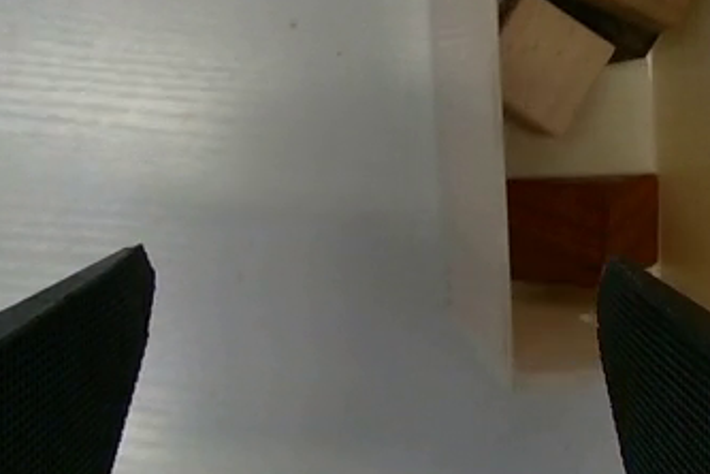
Q1. As the picture shows it, must the small tan cube seen at (553, 60) be moved right or left so that it lines up with the unmoving gripper?
A1. left

Q2. Does the gripper overshoot the small tan cube seen at (553, 60) with its fingertips when it advances 11 centimetres in its pointing direction?
A2. Yes

